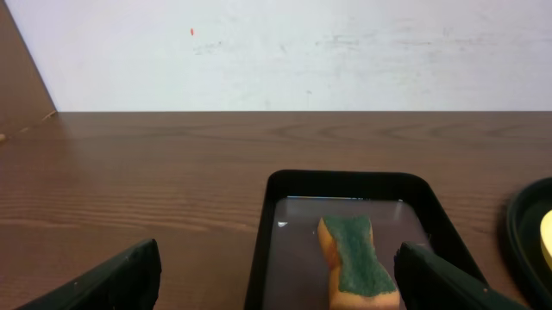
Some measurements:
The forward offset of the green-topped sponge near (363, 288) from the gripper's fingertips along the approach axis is 8.4 centimeters.
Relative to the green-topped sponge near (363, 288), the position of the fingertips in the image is higher.
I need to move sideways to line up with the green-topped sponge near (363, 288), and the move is 7.0 centimeters right.
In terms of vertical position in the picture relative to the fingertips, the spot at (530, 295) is further down.
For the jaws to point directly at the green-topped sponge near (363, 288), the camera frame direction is down.
